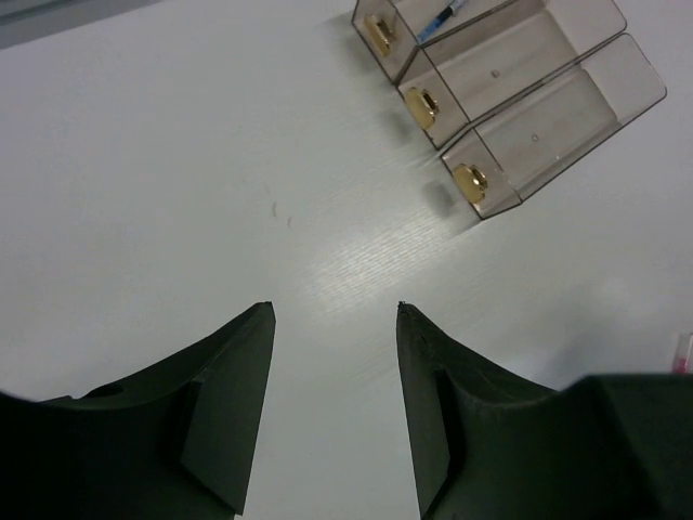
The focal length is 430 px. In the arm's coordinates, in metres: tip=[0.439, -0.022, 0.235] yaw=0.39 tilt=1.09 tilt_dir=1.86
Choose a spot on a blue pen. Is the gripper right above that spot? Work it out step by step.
Blue pen: pixel (429, 27)
Where the gripper would land: (294, 336)
Gap right in the image ≈ 0.129 m
Gap up in the image ≈ 0.311 m
Image right, in the arm's axes = (cos(yaw), sin(yaw)) = (cos(0.39), sin(0.39)) = (0.925, 0.380)
Image up, in the arm's axes = (-sin(yaw), cos(yaw)) = (-0.380, 0.925)
Move = gap right × image right + gap up × image up = 0.129 × (0.925, 0.380) + 0.311 × (-0.380, 0.925) = (0.001, 0.337) m
New position = tip + move = (0.439, -0.022) + (0.001, 0.337) = (0.440, 0.315) m
Distance to move = √(0.001² + 0.337²) = 0.337 m
Lined up (within 0.02 m)? 0.337 ≥ 0.02, so no
